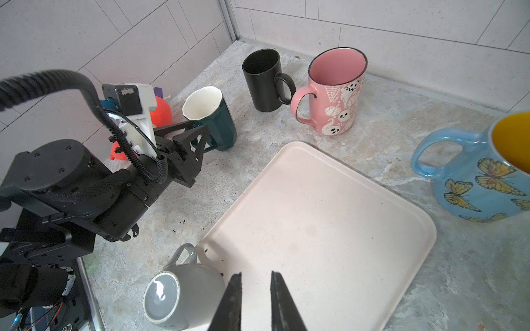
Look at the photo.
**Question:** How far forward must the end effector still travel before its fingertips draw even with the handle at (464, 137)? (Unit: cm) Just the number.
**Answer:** 15.4

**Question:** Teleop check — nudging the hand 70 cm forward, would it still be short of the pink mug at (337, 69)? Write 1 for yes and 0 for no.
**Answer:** 0

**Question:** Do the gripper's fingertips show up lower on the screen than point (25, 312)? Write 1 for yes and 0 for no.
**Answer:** 0

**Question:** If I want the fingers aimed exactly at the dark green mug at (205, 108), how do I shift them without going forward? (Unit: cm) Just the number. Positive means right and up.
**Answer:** [-11.0, 3.2]

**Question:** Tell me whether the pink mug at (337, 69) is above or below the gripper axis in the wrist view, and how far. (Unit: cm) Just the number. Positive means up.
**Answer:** 9.8

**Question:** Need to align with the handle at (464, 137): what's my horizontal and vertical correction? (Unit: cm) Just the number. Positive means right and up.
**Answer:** [24.4, 2.8]

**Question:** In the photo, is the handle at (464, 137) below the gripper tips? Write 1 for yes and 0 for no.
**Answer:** 0

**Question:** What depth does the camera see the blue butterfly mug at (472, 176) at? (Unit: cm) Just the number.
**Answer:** 22.0

